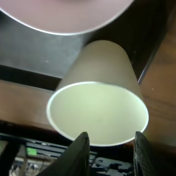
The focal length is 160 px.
### How far forward along the gripper's pointing direction does the cup at 99,105 sit relative to the gripper's fingertips in cm?
7.6

### For alignment with the cup at 99,105, would you move the gripper left or right?
left

